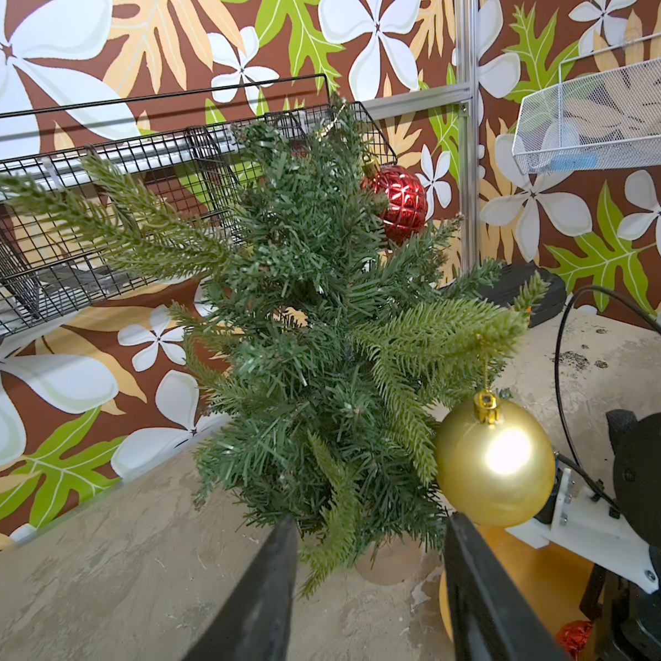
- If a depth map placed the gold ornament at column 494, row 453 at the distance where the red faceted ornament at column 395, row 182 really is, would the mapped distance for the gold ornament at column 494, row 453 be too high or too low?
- too high
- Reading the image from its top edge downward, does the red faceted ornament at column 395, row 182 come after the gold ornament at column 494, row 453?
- no
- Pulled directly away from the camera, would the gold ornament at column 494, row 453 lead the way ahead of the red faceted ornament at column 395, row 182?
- no
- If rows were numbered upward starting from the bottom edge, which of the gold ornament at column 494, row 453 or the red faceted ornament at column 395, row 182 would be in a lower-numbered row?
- the gold ornament
